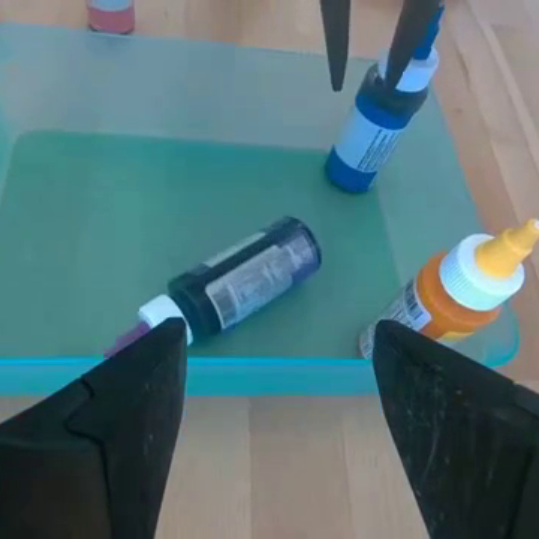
<question>If the camera image were flipped horizontally, on which side of the blue bottle at x=370, y=132 would the dark bottle at x=231, y=282 appear, right or left?</question>
<answer>right</answer>
<question>Placing cropped thumbnails of the dark bottle at x=231, y=282 and the blue bottle at x=370, y=132 side by side in their original left-to-right order, which would be at the right end, the blue bottle at x=370, y=132 or the dark bottle at x=231, y=282?</question>
<answer>the blue bottle</answer>
